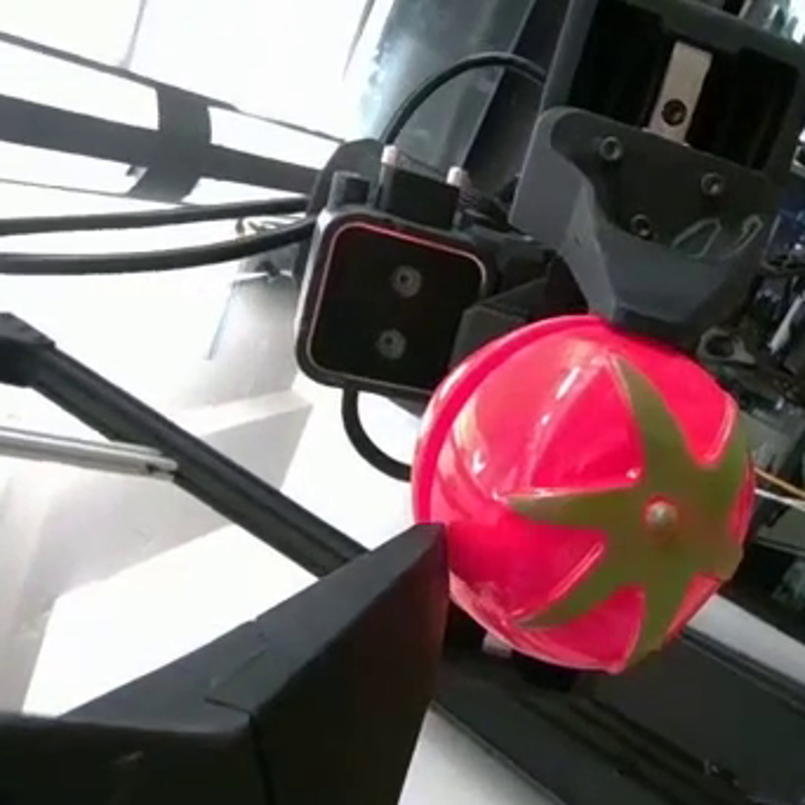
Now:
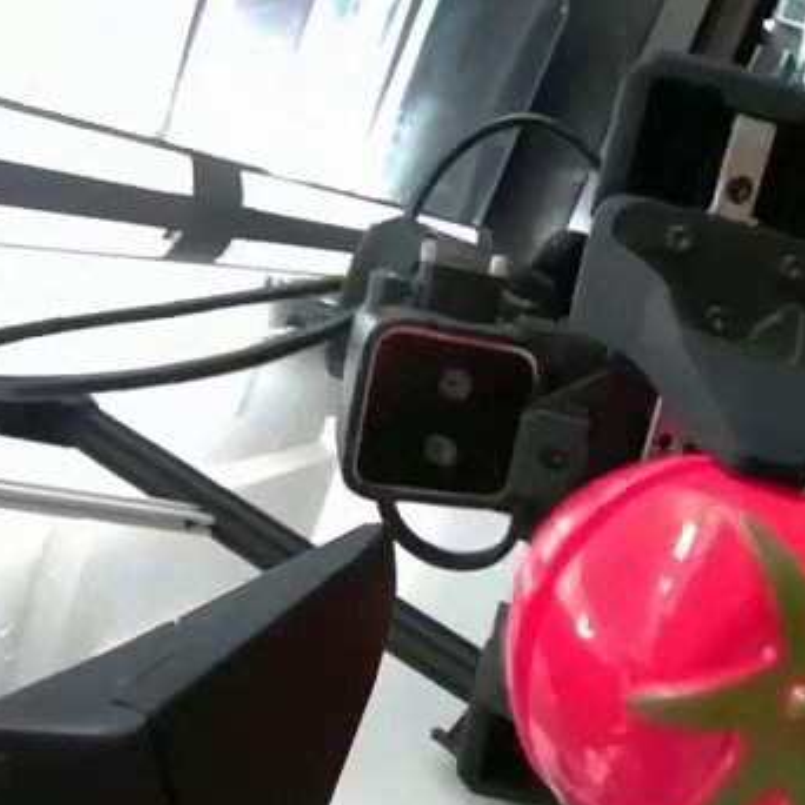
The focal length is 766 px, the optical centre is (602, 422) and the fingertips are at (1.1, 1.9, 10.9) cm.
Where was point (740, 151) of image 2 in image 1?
[677, 77]
